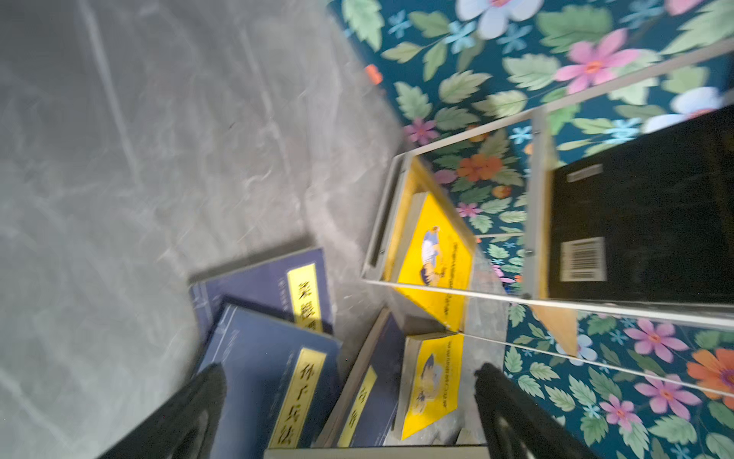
Towing the navy book at 281,287 and the yellow book at 432,357 away from the lens together, is the yellow book at 432,357 the trailing one?
Answer: no
Are both of these false from the camera's view: 'the navy book at 281,287 is left of the gripper' and 'the gripper is right of the navy book at 281,287'?
Answer: no
To crop away whatever lies beyond the navy book at 281,287, on the side opposite the yellow book at 432,357, which edge of the image would you trim, right or left?
Answer: left
If the robot must leave behind whichever item appears nearer the bottom of the photo, which of the yellow book at 432,357 or the navy book at 281,287 does it take?
Answer: the navy book
